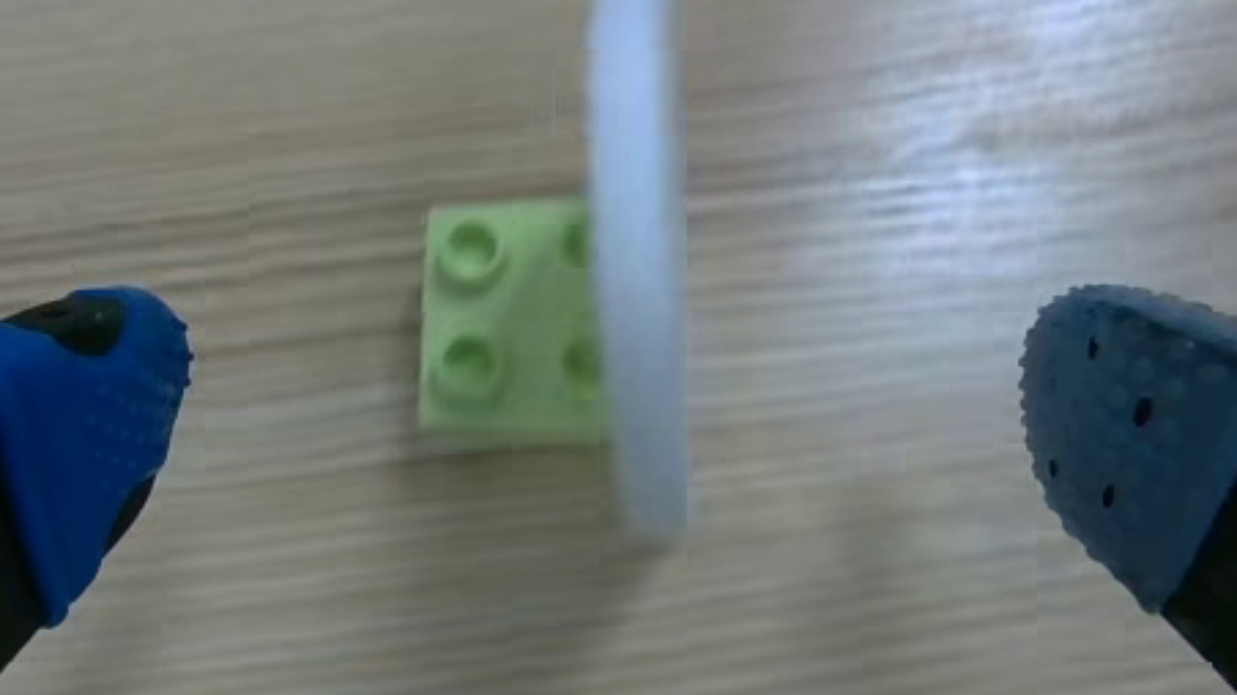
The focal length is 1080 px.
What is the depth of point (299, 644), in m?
0.168
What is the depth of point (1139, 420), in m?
0.090
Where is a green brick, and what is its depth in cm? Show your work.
Position in the image: (507, 324)
Edges: (506, 204), (512, 445)
Size in pixels = √((512 - 506)² + (445 - 204)²) = 241 px
True size ≈ 3.7 cm
Distance from the camera = focal length × true size / size in pixels = 1080 × 3.7 / 241 = 16.6 cm
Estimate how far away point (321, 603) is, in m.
0.170
